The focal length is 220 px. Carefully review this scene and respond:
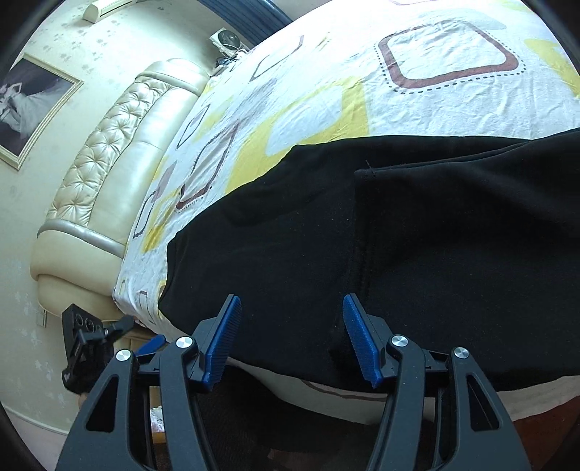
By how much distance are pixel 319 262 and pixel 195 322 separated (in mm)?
184

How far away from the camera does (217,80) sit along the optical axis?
1.21m

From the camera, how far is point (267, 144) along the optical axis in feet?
1.09

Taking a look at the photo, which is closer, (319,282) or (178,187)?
(319,282)

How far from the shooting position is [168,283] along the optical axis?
1.172 feet

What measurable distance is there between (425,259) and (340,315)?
0.07 m

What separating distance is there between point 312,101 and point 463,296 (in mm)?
337

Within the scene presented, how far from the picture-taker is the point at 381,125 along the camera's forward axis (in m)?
0.20

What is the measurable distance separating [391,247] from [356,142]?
0.365 ft

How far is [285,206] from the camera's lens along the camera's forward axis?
22.9cm

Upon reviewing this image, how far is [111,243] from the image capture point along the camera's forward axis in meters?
0.81

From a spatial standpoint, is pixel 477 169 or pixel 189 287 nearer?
pixel 477 169

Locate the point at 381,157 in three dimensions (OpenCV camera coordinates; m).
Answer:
(0.073, -0.073, 0.166)

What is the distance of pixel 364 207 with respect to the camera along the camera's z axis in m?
0.14

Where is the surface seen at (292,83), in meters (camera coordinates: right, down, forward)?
(-0.001, -0.345, 0.384)

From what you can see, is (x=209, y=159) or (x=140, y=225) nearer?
(x=209, y=159)

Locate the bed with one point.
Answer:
(450, 69)

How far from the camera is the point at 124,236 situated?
2.853 feet
